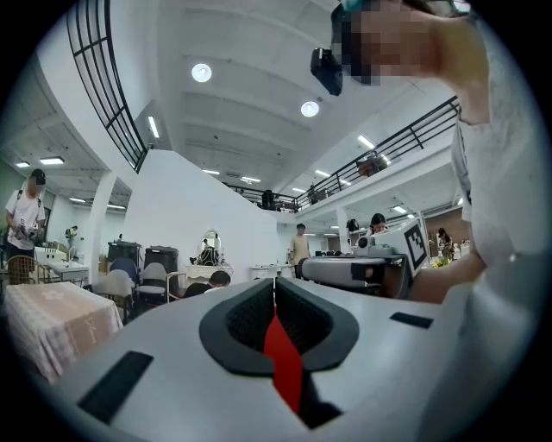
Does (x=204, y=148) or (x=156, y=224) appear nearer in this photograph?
(x=156, y=224)

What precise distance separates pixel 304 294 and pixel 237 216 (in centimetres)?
330.5

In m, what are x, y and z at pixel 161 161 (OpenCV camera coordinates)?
(-2.915, -1.462, 2.557)

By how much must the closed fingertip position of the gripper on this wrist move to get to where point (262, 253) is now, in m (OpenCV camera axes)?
(-0.326, 0.869, 3.160)

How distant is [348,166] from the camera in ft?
12.195

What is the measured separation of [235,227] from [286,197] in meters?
3.423

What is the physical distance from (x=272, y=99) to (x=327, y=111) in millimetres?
1836

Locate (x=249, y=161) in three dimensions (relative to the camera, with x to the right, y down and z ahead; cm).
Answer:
(-119.9, -269.5, 582.1)

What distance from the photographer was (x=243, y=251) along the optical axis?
3.043m

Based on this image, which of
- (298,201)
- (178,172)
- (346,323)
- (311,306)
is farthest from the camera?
(298,201)

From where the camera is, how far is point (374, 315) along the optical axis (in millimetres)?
45

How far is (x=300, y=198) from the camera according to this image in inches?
240.53

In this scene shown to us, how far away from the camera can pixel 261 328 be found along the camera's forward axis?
3.21 inches

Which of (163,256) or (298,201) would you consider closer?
(163,256)

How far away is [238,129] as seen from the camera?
13.717 ft

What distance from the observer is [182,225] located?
8.190 feet

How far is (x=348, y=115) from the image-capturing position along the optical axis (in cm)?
317.6

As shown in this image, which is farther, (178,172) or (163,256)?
(178,172)

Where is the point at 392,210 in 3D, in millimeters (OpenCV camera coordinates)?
(4168, -266, 3705)

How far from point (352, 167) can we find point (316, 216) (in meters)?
2.094

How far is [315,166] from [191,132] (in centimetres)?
524.2

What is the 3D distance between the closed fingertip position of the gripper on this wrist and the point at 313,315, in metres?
0.049

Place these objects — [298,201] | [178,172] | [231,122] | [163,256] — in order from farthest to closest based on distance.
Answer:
[298,201] → [231,122] → [178,172] → [163,256]

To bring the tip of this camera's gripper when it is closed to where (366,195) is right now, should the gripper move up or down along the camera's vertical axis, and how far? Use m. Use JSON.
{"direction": "up", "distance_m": 0.620}

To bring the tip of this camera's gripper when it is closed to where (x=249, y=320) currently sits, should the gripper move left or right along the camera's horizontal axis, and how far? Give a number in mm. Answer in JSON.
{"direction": "left", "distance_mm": 25}

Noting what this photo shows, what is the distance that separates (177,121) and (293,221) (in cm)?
600.1

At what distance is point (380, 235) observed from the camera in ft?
0.659
